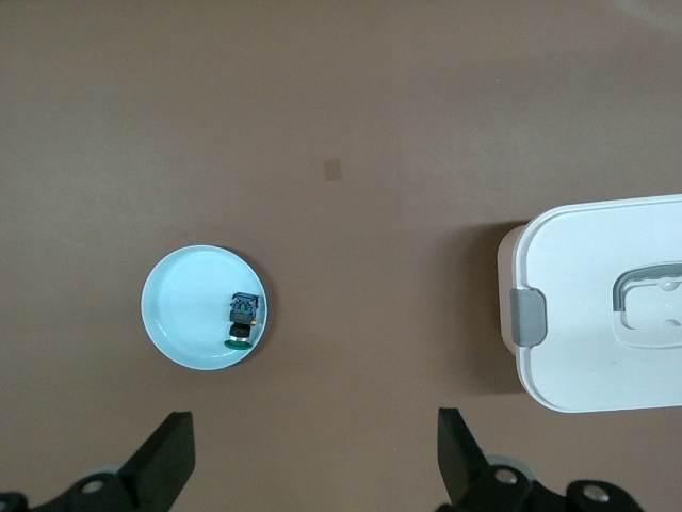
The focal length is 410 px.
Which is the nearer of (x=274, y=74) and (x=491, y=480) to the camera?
(x=491, y=480)

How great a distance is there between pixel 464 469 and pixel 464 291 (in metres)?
0.514

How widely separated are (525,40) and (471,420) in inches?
21.97

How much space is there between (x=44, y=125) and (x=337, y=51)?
437mm

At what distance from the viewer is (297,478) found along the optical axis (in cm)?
64.1

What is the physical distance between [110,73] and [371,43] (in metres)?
0.375

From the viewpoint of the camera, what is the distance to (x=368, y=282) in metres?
0.609

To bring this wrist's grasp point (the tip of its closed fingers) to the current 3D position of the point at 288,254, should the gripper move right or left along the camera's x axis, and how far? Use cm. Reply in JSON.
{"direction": "left", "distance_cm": 7.2}

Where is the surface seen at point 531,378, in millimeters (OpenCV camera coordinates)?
(212, 133, 466)

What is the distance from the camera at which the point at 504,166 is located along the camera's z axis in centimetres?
58.9

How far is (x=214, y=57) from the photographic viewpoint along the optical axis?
58.1 cm

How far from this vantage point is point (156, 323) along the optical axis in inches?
24.18

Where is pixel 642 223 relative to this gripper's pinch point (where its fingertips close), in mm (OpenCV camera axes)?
(334, -103, 280)

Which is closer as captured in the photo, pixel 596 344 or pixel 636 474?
pixel 596 344

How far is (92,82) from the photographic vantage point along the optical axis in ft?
1.925

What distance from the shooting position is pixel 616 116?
0.580 m

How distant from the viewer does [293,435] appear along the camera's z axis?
2.079ft

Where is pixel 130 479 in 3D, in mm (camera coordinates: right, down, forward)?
(-59, 60, 112)

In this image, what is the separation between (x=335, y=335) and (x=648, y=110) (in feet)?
1.805

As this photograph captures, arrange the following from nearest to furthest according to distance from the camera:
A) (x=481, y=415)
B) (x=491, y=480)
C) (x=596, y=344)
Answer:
(x=491, y=480)
(x=596, y=344)
(x=481, y=415)

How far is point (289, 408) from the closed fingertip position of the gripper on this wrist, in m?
0.499

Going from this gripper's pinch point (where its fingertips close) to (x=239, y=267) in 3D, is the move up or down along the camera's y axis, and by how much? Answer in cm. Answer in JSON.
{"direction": "up", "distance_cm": 5.3}

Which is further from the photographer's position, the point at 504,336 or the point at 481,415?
the point at 481,415

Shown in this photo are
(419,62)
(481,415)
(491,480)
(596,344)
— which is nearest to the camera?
(491,480)

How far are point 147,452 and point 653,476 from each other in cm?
78.7

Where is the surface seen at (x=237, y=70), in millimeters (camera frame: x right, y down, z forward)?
(-152, -269, 582)

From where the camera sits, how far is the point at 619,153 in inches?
23.01
